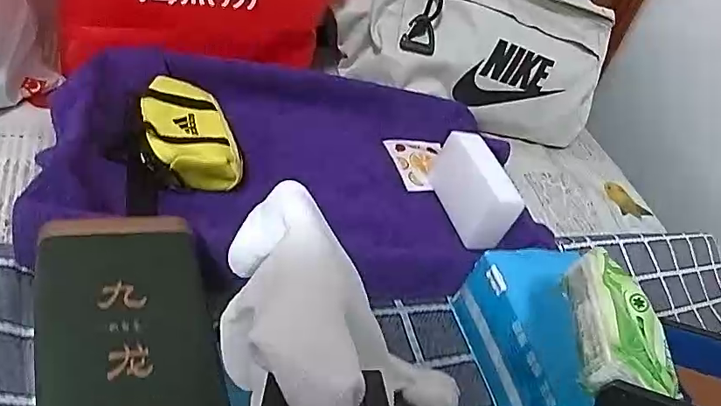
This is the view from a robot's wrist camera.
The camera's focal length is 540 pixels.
> If the camera were focused on the white sponge, would switching to the green wipes pack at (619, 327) mean focusing farther away?
(A) yes (B) no
B
> A horizontal line sweeps down the photo from the top edge. Which of the green wipes pack or the white sponge does it touch first?
(A) the white sponge (B) the green wipes pack
A
> Should the photographer's focus distance for the green wipes pack be set nearer or farther compared with that for the white sponge?
(A) farther (B) nearer
B
> If this photo were flipped upside down, would the green wipes pack appear below the white sponge?
(A) no (B) yes
A
